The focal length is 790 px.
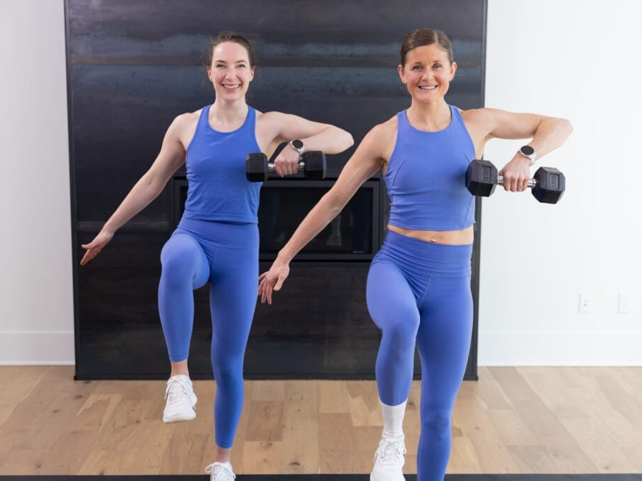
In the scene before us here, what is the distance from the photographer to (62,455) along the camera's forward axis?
373cm

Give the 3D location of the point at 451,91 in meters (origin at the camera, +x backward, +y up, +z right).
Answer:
(-4.57, 0.87, 0.76)

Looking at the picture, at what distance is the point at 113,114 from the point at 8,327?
1615mm

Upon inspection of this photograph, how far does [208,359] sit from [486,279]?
71.9 inches

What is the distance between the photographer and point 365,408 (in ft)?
14.4

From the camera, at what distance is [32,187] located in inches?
196

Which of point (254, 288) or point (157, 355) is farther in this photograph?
point (157, 355)

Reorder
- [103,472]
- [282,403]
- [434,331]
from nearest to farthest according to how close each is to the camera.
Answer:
[434,331] < [103,472] < [282,403]

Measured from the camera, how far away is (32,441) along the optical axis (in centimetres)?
389

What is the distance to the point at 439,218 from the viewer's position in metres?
2.64

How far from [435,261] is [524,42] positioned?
273cm

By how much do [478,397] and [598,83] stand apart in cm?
210

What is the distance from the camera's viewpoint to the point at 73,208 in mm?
4652

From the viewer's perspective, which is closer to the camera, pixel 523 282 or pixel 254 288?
pixel 254 288

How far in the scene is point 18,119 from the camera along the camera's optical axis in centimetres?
493

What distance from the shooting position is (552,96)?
4919mm

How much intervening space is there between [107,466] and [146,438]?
0.36m

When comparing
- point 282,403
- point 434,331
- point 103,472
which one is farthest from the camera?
point 282,403

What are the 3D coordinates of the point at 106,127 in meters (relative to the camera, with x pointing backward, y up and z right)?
(-4.60, 0.65, -1.24)

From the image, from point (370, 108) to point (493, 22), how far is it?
997mm

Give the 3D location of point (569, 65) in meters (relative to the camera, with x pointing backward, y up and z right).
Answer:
(-4.91, 1.09, 1.55)

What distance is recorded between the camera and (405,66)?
2611 millimetres
